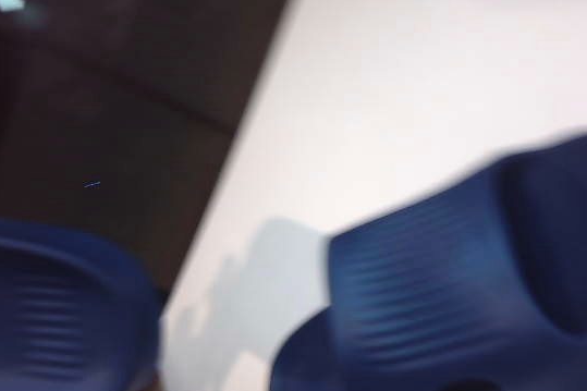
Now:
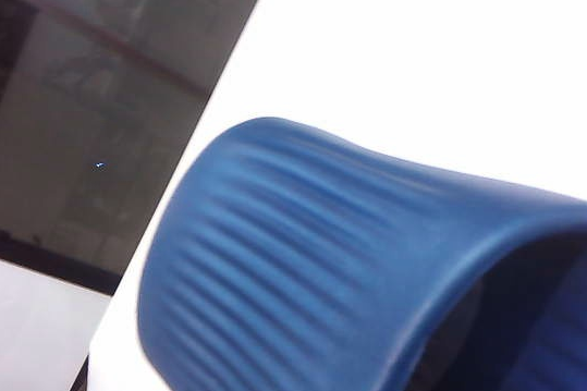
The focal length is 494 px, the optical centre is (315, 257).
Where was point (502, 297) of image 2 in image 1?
hidden
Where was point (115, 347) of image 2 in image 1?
[185, 337]
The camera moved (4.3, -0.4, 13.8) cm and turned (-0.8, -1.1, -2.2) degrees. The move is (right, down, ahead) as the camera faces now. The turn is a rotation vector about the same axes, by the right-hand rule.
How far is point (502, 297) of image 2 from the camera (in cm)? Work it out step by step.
Match in image 1: hidden, so can't triangulate
Depth by eye ≈ 16.5 cm
